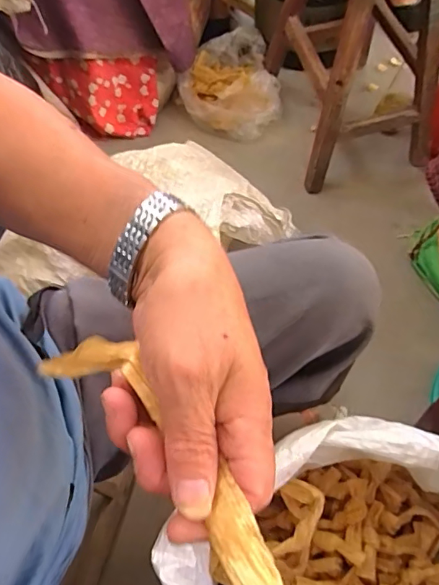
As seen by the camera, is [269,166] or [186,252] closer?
[186,252]

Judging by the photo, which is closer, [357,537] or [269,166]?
[357,537]

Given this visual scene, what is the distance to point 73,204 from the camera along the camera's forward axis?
0.280 metres

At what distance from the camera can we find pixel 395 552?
0.501m

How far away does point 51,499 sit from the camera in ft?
0.999

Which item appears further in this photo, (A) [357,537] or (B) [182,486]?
(A) [357,537]

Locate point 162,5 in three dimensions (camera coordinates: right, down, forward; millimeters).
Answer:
(-120, -567, 1025)

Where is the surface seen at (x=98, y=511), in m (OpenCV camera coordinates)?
(-0.192, 0.344, 0.740)

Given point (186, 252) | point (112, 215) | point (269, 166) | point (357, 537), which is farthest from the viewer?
point (269, 166)

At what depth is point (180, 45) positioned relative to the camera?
3.545 feet

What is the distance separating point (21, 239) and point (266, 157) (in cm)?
63.3

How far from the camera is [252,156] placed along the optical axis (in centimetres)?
118.6

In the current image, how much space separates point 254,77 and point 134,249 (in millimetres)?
1009

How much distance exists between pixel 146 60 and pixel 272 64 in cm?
31.9

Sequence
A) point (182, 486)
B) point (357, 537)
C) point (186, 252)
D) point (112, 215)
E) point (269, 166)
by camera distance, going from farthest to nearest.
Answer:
point (269, 166), point (357, 537), point (112, 215), point (186, 252), point (182, 486)

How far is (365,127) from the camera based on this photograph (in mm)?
1029

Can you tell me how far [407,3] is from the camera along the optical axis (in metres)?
1.363

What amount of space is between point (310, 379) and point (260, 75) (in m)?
0.898

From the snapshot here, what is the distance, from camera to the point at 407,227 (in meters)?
1.038

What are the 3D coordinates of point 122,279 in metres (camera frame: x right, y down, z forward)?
(-0.055, -0.006, 0.271)

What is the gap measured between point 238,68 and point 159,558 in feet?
3.686

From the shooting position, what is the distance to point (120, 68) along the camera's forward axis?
43.98 inches
